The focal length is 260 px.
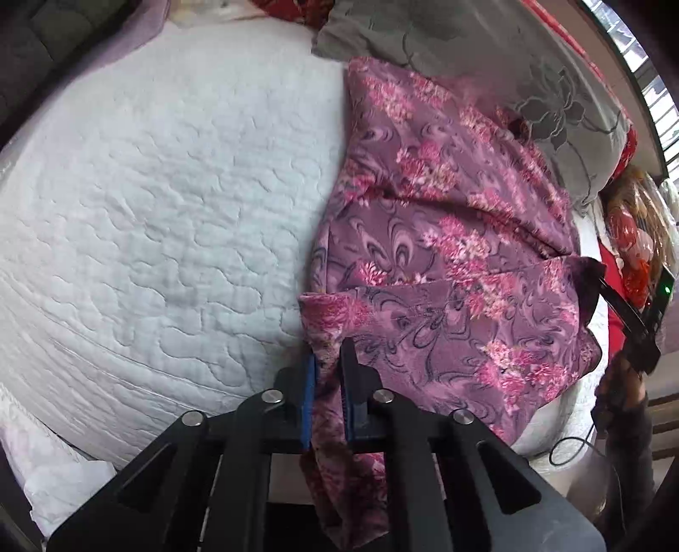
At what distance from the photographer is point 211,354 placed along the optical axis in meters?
0.116

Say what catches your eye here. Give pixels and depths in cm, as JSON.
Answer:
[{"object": "white quilted bed", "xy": [170, 191], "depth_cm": 13.0}]

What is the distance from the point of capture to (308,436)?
6.7 centimetres

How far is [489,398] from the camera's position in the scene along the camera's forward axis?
0.146 m

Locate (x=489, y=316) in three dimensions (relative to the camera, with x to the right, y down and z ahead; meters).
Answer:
(0.119, 0.027, 0.170)

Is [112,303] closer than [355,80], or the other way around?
[112,303]

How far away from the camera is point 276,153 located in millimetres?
160

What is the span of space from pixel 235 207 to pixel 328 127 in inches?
4.12

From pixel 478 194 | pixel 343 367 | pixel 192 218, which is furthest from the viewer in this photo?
pixel 478 194

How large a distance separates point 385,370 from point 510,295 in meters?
0.137

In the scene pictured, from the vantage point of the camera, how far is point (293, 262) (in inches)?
5.61

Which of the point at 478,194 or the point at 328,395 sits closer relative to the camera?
the point at 328,395

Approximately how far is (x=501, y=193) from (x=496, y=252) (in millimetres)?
66

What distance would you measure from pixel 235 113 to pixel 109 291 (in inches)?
6.02

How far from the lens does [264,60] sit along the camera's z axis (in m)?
0.193

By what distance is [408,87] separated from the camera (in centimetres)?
20.7

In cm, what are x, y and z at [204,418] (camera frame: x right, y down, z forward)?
(-3.9, 4.2, 6.5)

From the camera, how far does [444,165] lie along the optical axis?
0.183 m
